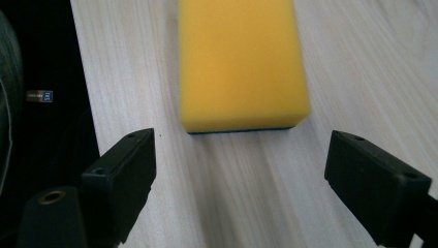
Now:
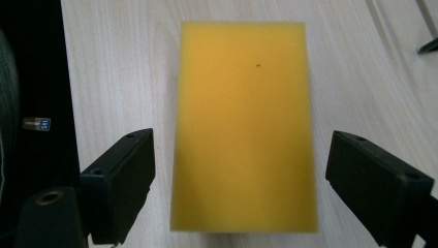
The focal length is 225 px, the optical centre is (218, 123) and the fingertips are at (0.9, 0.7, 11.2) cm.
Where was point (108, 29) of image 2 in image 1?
out of view
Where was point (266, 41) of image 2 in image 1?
out of view
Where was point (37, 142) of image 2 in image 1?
[41, 112]
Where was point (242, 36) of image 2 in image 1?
out of view
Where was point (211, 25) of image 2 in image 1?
out of view
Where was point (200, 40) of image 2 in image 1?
out of view
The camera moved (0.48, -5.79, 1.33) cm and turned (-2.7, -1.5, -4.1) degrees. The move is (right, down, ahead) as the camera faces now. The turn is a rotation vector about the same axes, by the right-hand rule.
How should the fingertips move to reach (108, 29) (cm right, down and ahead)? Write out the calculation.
In image 1: out of view, so can't triangulate
Depth ≈ 16.1 cm
Right of the camera = (x − centre x) × depth ÷ focal length = (108 − 218) × 16.1 ÷ 225 = -7.9 cm
Down from the camera = (y − centre y) × depth ÷ focal length = (29 − 123) × 16.1 ÷ 225 = -6.7 cm
From the fingertips = (right, down, depth) − fingertips = (-7.9, -6.7, 16.1) − (0.9, 0.7, 11.2) = (-8.8, -7.4, 4.9) cm
Would closing now pinch that exact spot? no
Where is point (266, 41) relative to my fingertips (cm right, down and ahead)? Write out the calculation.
In image 1: out of view, so can't triangulate
Depth ≈ 12.1 cm
Right of the camera = (x − centre x) × depth ÷ focal length = (266 − 218) × 12.1 ÷ 225 = 2.6 cm
Down from the camera = (y − centre y) × depth ÷ focal length = (41 − 123) × 12.1 ÷ 225 = -4.4 cm
From the fingertips = (right, down, depth) − fingertips = (2.6, -4.4, 12.1) − (0.9, 0.7, 11.2) = (1.7, -5.1, 0.9) cm
Would closing now pinch that exact spot? no
